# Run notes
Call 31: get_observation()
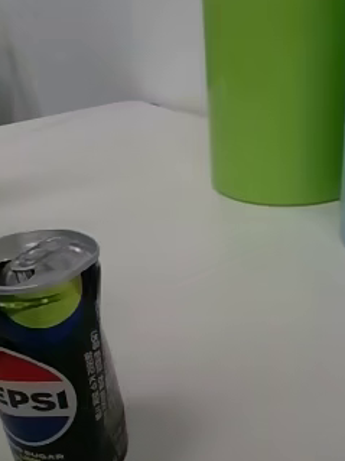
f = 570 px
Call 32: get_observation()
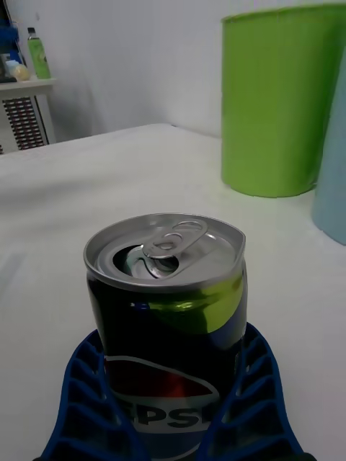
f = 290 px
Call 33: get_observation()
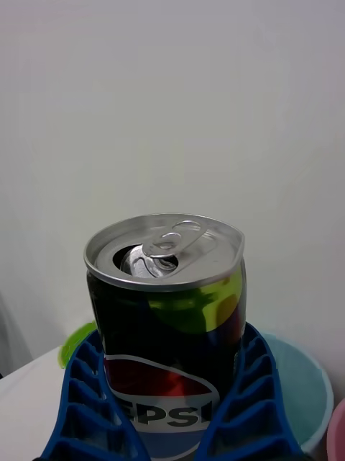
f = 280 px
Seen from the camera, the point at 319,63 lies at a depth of 22.8 centimeters.
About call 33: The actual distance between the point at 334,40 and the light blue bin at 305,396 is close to 31.2 centimeters.
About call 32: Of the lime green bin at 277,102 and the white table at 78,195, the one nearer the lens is the lime green bin.
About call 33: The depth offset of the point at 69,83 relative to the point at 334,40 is 24.2 centimeters.
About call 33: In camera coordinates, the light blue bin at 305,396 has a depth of 27.0 centimeters.
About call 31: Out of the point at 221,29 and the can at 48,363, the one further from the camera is the point at 221,29.
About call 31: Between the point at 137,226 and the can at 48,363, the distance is 31.2 centimeters.
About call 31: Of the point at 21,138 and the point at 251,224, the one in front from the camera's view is the point at 251,224.
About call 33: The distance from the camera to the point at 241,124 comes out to 28.9 centimeters.
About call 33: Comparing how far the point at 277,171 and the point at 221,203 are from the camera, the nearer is the point at 277,171.
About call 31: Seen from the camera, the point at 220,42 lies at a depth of 50.5 centimeters.
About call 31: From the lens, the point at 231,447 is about 25.1 centimeters away.
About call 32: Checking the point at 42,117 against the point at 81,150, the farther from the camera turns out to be the point at 42,117.
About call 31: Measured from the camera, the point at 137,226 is 50.7 centimeters away.
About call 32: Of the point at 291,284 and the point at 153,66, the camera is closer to the point at 291,284.
